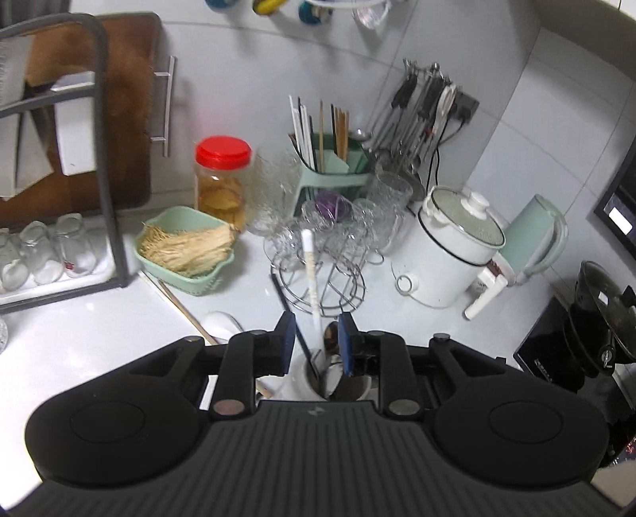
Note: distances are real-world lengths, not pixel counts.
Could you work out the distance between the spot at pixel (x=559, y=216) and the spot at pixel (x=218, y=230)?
31.9in
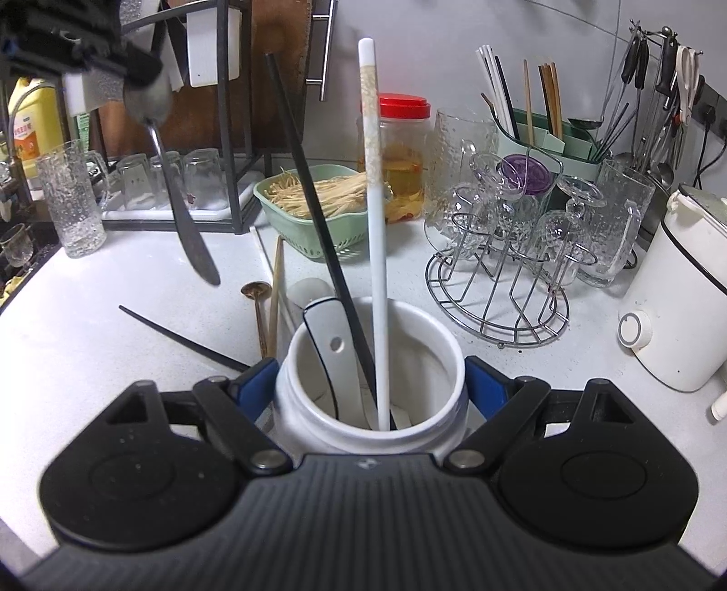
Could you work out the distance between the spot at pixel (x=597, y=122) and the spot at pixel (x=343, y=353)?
20.0in
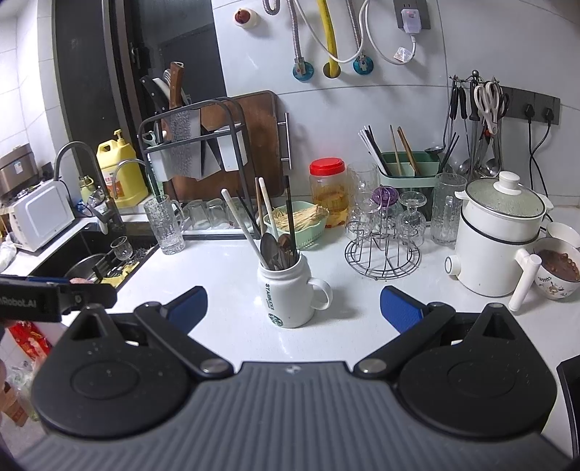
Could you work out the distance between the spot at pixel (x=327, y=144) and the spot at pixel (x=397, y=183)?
9.1in
